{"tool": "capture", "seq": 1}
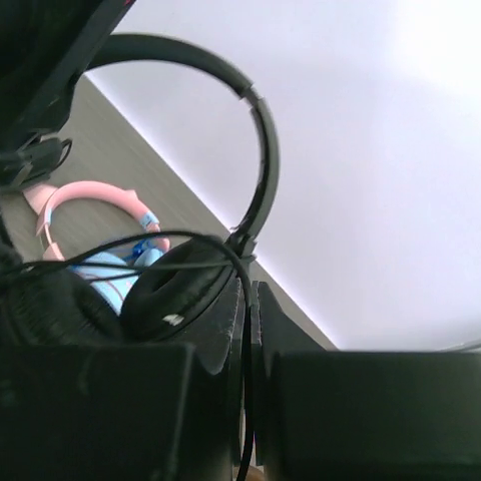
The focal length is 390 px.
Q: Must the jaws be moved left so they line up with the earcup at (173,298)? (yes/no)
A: Yes.
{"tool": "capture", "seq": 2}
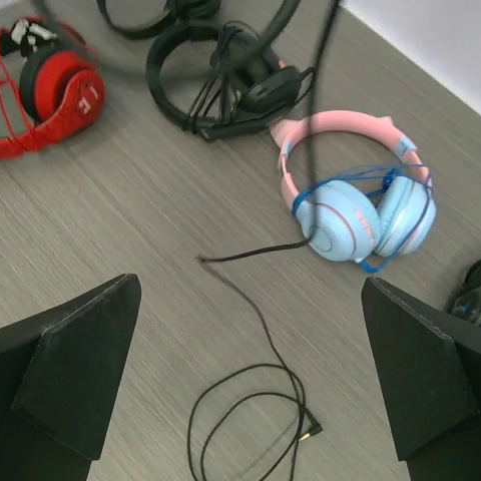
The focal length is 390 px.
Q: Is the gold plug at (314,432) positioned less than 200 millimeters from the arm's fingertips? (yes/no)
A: No.
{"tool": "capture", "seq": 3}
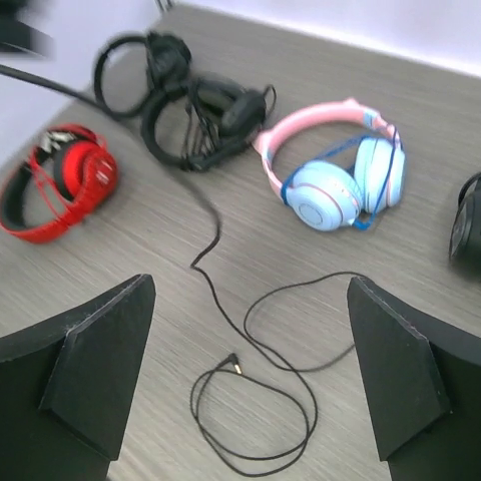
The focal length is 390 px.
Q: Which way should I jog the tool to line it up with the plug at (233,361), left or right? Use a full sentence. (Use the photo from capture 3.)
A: Aligning the TCP with the plug at (233,361) requires a shift to the left.
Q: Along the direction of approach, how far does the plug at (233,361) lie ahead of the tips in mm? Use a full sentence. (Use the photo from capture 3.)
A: The along-axis distance from the fingertips to the plug at (233,361) works out to 96 millimeters.
